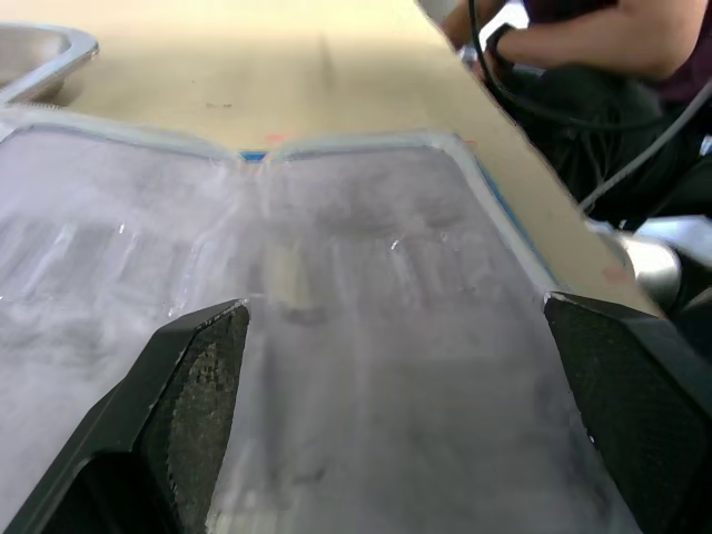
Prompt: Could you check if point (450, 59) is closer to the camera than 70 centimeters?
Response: yes

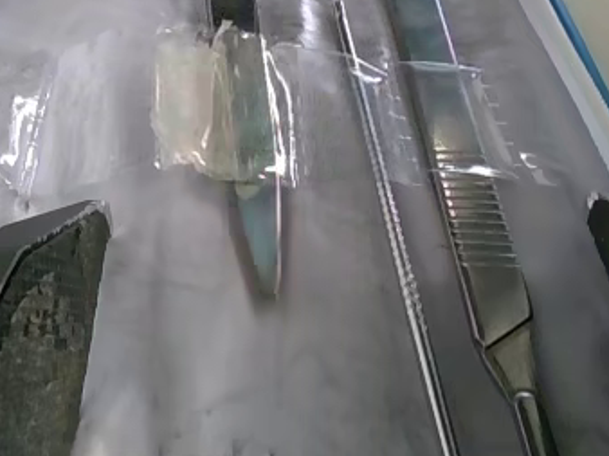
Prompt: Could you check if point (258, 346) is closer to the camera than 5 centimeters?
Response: no

